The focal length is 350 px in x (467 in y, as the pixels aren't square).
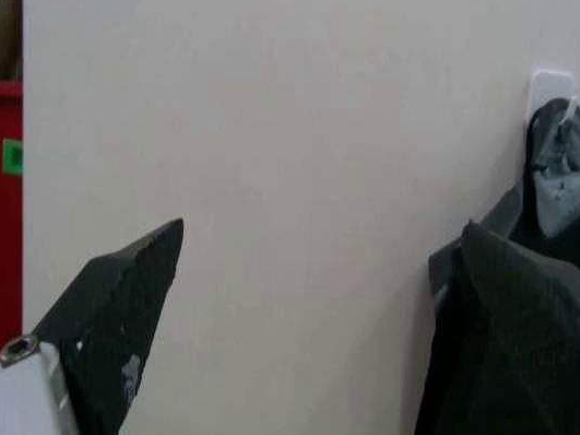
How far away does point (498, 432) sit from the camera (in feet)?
1.273

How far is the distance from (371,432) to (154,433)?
0.276 metres

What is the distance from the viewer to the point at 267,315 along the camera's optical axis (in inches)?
16.91

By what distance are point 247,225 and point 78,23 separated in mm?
255

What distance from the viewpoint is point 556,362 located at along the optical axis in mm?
75

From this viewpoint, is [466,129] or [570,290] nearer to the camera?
[570,290]

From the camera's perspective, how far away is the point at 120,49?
1.329 feet

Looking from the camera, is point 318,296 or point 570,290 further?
point 318,296

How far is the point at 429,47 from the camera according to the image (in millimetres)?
405

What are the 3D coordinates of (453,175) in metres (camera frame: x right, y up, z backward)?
(0.194, 0.037, -0.417)

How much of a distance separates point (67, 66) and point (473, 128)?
0.470 metres

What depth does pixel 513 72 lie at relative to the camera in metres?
0.407

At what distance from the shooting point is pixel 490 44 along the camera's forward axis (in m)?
0.404

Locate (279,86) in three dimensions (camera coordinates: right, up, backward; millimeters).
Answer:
(-12, 111, -409)

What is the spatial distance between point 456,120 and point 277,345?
29.1 cm

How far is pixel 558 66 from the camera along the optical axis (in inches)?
15.96

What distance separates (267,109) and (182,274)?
17.7cm

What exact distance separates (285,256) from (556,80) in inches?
13.66

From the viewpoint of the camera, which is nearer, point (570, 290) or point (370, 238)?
point (570, 290)

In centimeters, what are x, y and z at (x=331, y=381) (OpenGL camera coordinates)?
(5.2, -15.4, -43.7)

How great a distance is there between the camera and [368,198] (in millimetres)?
419
